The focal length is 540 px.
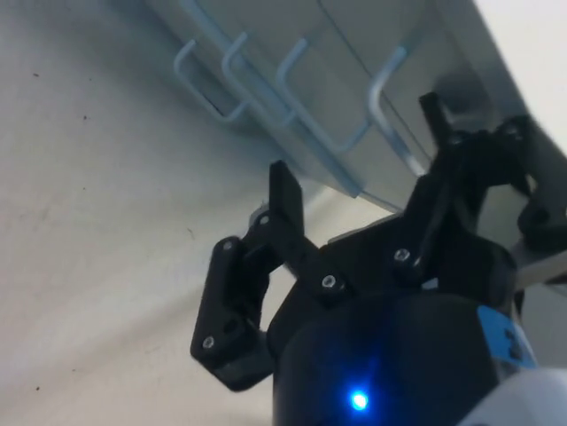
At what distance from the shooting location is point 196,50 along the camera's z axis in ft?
1.438

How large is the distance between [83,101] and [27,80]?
43 mm

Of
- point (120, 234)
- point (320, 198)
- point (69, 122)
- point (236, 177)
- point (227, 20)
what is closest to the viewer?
point (227, 20)

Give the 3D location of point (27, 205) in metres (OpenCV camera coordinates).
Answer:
(-0.212, -0.014, 0.447)

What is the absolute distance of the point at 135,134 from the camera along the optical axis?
1.543 ft

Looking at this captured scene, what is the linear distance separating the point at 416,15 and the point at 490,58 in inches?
1.29

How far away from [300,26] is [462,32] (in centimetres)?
11.6

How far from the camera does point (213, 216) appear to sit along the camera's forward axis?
20.96 inches

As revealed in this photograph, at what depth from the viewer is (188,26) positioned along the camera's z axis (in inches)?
15.77

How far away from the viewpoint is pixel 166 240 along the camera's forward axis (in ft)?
1.695

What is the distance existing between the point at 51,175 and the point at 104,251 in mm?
83

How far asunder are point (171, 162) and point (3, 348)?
21.8 cm

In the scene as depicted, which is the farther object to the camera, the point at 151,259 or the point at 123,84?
the point at 151,259

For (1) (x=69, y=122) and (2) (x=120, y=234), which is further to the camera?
(2) (x=120, y=234)

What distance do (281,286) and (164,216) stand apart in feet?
0.538

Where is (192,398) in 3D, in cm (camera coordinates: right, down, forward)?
(-10.1, 19.3, 59.2)

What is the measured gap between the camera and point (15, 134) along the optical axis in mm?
426

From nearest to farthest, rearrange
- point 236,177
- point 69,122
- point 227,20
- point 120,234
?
point 227,20 → point 69,122 → point 120,234 → point 236,177

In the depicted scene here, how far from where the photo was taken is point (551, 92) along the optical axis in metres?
0.191

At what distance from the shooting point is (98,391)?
534 mm

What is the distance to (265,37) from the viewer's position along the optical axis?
32.6cm

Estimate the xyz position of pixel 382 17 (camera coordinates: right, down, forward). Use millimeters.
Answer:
(38, -81, 214)

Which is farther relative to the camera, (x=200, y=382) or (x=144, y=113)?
(x=200, y=382)
